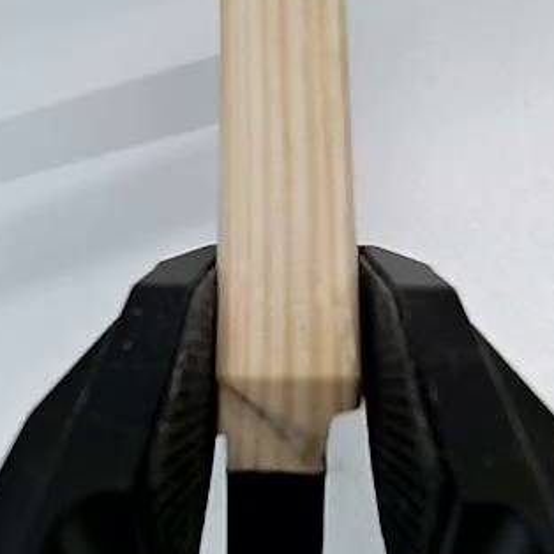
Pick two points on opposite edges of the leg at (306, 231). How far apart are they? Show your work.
Physical span: about 2.1 cm
Opposite edges: (221, 231), (355, 231)
Span in pixels = 355 - 221 = 134 px
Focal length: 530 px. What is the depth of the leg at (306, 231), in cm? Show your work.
Depth = focal length * physical span / span in pixels = 530 * 2.1 / 134 = 8.3 cm
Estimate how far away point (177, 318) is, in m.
0.070
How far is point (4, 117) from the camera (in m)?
0.206
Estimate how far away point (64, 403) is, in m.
0.061
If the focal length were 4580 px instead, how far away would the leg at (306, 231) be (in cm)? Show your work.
Depth = focal length * physical span / span in pixels = 4580 * 2.1 / 134 = 71.8 cm
